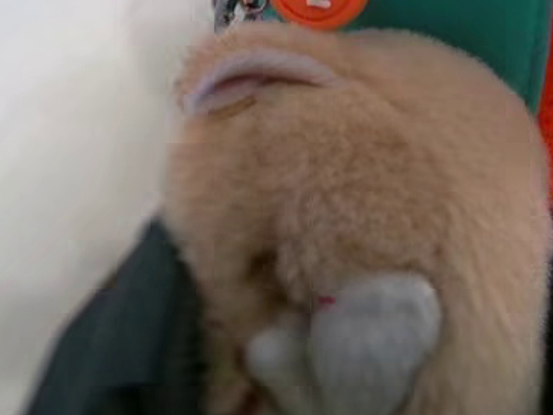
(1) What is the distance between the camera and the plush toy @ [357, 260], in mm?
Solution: roughly 67 mm
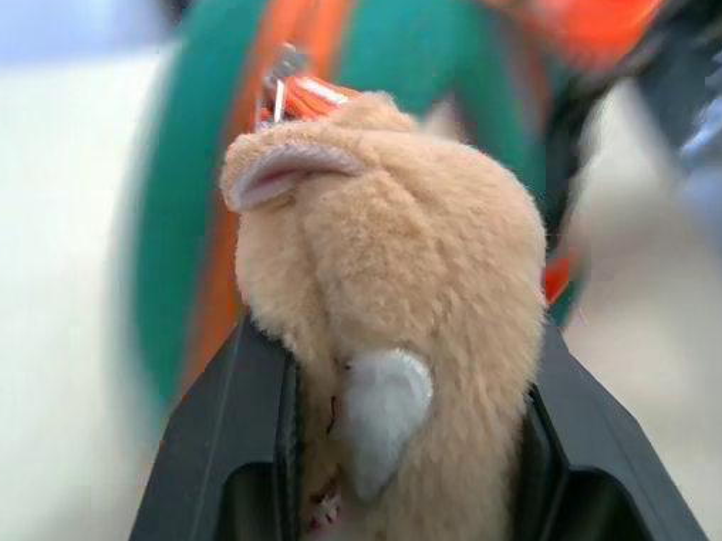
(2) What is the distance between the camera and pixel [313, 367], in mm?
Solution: roughly 69 mm
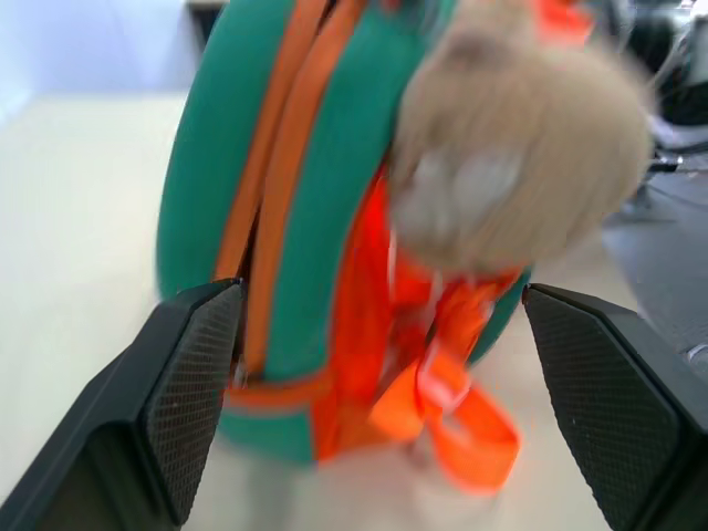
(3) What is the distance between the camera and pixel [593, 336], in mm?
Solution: roughly 76 mm
